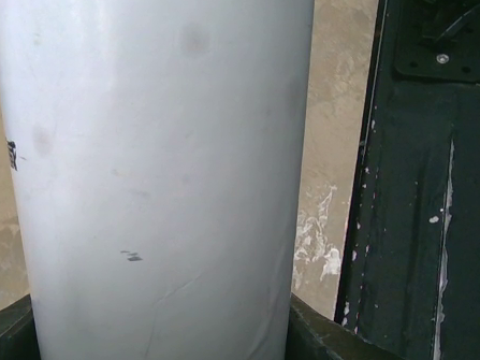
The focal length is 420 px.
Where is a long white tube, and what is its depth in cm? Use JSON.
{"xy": [154, 71], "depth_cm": 6.2}
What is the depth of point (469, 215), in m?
0.306
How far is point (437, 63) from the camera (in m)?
0.347
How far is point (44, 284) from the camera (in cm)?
8.2
